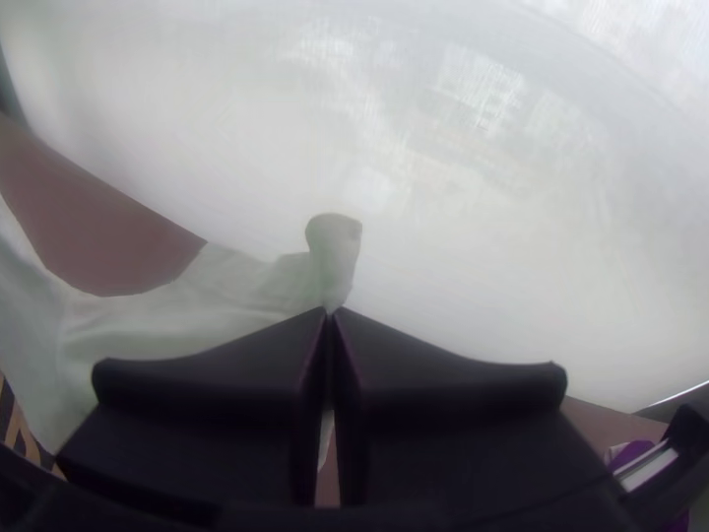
Tell me the distance from the camera to pixel (x=100, y=146). (in metres) Answer: 0.285 meters
Kindly provide the distance between pixel (x=215, y=237) and pixel (x=193, y=184). (in metres) Answer: 0.065 meters
Is pixel (x=545, y=253) located more distant from the camera compared to pixel (x=215, y=237)? Reply YES or NO. Answer: YES
Measure the straight-line distance from pixel (x=545, y=253) to pixel (x=67, y=181). (in metres) Answer: 0.505 meters
